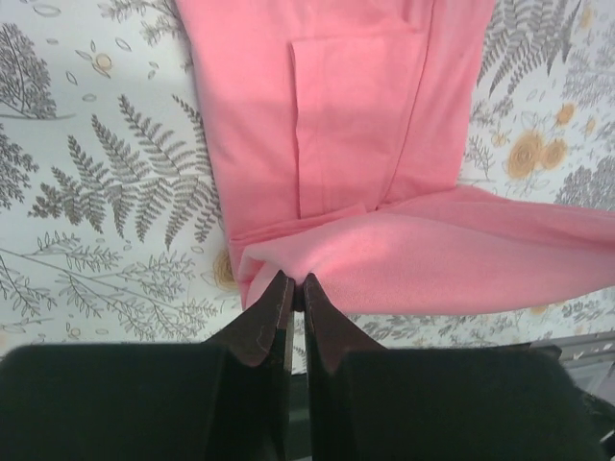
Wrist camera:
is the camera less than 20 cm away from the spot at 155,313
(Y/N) N
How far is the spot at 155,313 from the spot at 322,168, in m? 0.162 m
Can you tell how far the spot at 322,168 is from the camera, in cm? 26.6 cm
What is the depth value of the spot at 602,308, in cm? 54.8 cm
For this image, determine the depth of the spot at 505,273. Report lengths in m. 0.170 m
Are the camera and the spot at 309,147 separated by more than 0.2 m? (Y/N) Y
